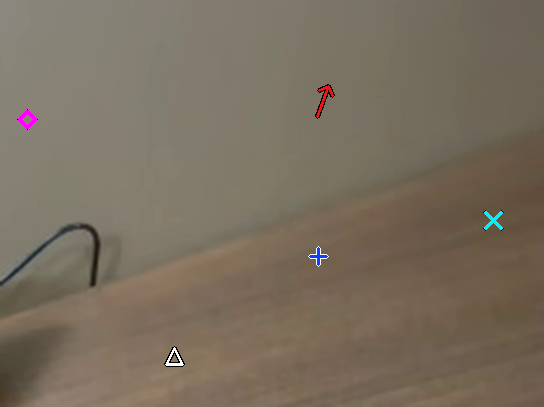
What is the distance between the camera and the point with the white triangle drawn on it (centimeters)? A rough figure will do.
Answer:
50
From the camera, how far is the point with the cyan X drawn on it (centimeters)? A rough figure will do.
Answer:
53
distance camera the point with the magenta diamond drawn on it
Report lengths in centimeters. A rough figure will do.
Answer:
60
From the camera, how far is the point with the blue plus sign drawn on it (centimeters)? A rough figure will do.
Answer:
57
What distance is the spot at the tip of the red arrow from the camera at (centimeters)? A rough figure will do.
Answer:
61
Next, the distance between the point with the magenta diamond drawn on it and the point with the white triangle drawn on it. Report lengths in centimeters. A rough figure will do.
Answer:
22
